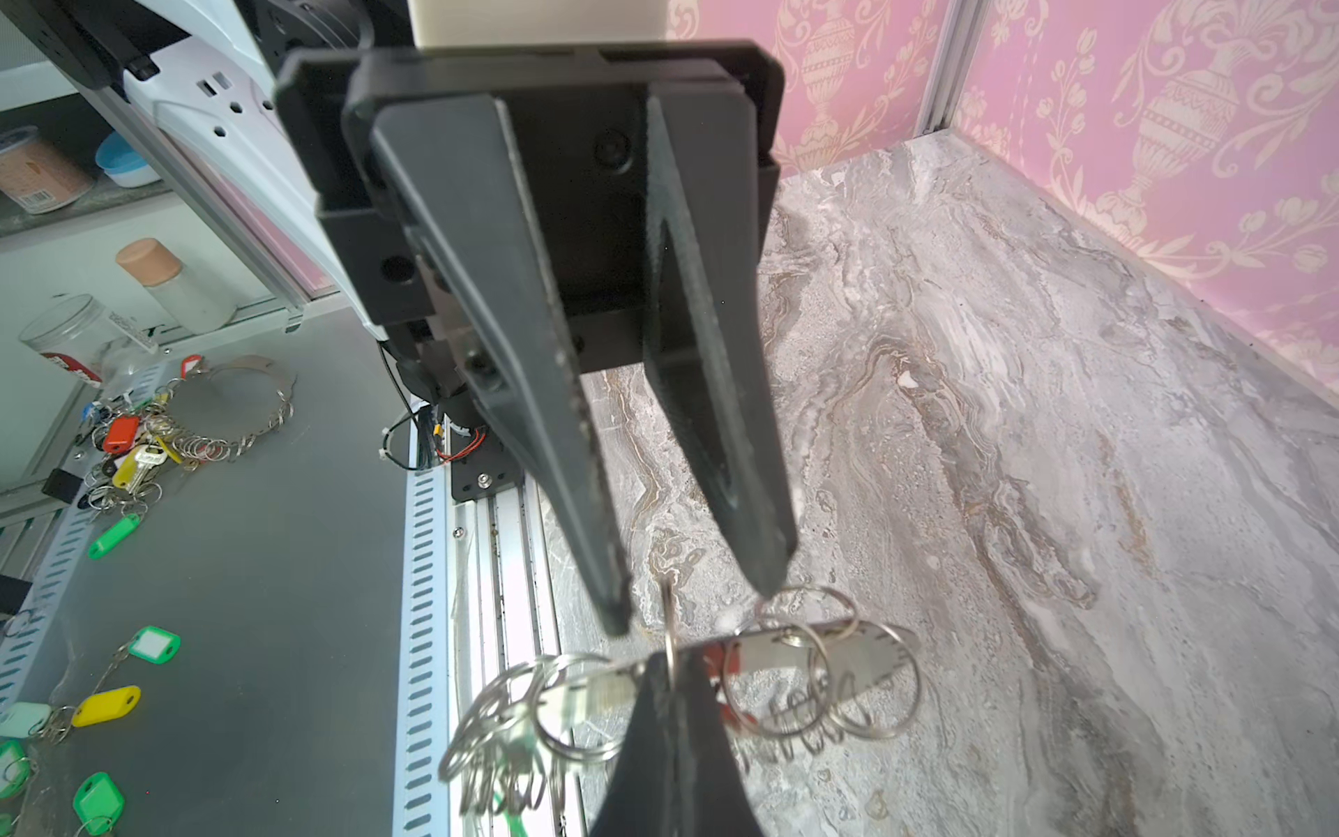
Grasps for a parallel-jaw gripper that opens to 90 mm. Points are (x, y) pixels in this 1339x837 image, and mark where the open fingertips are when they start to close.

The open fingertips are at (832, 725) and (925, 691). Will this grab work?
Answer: No

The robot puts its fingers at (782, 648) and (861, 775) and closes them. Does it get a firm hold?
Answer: No

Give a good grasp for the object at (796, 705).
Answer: [[829, 682], [909, 756]]

